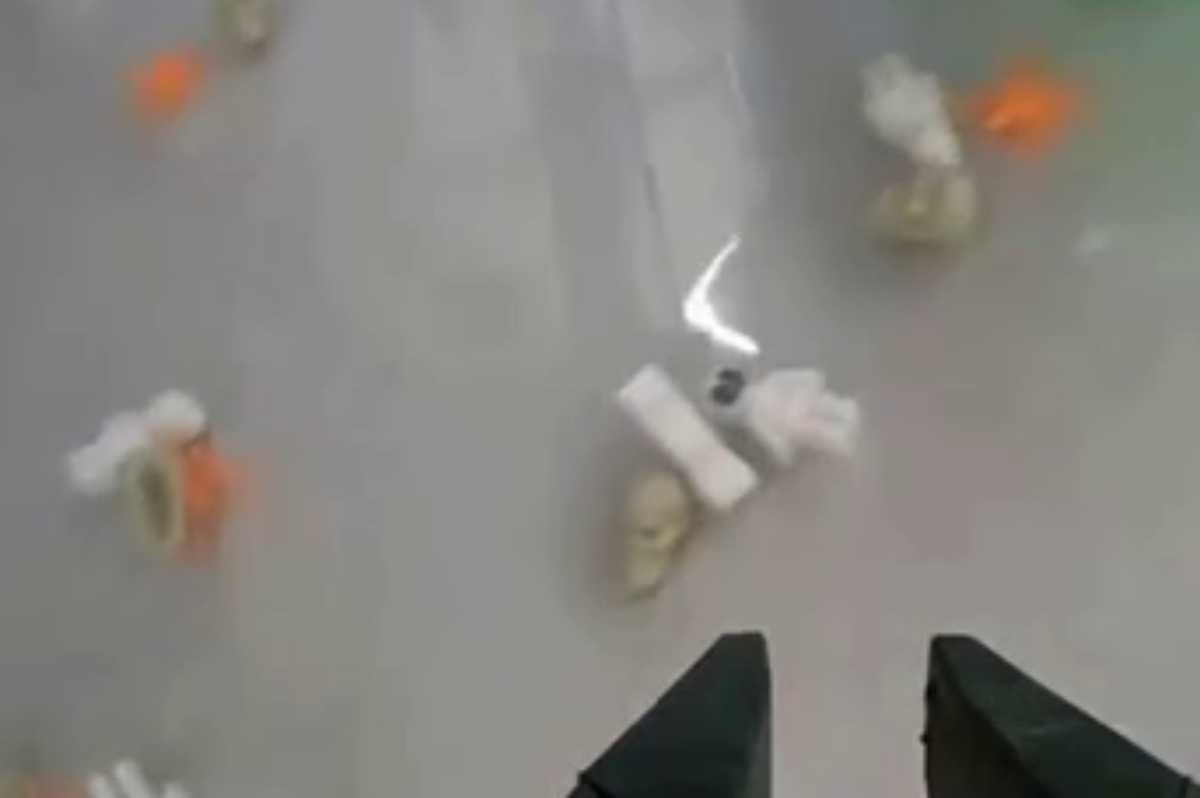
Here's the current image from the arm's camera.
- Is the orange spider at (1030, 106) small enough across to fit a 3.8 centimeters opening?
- Yes.
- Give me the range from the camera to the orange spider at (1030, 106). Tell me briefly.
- Its depth is about 26.2 centimeters.
